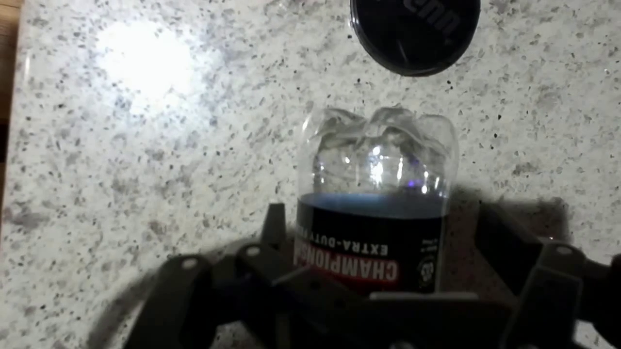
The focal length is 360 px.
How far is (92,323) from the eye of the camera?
20.5cm

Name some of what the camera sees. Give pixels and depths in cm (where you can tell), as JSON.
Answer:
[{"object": "black round lid", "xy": [417, 33], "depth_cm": 20.7}, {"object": "clear tennis-ball can", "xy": [379, 165]}]

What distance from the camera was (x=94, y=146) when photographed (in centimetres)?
19.7

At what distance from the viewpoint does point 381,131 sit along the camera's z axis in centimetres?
21.5

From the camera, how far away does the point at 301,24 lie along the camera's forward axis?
20.8 cm

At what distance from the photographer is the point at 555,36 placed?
0.230m

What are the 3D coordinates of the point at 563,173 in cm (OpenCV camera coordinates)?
(16.7, -0.1, 23.8)

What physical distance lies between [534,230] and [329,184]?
0.474ft

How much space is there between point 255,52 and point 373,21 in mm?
70

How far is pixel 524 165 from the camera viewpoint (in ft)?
0.767

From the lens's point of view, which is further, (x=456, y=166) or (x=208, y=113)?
(x=456, y=166)

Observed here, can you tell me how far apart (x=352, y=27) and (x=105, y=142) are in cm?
15.6

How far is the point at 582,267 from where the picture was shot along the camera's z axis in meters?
0.109

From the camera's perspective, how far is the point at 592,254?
9.71 inches

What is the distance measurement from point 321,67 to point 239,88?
0.163ft

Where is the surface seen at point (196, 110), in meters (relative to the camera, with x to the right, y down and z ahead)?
(-0.066, -0.037, 0.203)
